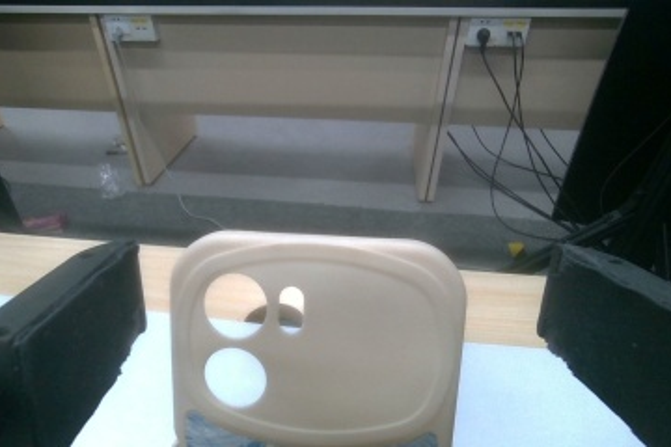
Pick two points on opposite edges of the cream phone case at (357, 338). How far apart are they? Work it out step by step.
Real size: about 7.9 cm
Opposite edges: (172, 338), (463, 338)
Size in the image = 463 - 172 = 291 px
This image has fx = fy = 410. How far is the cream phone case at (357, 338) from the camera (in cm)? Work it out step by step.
Depth = focal length * real size / size in the image = 410 * 7.9 / 291 = 11.1 cm
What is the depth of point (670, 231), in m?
0.964
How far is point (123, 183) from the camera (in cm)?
178.5
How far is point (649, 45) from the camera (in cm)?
86.1
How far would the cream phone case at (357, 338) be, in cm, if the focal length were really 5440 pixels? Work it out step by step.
Depth = focal length * real size / size in the image = 5440 * 7.9 / 291 = 147.7 cm
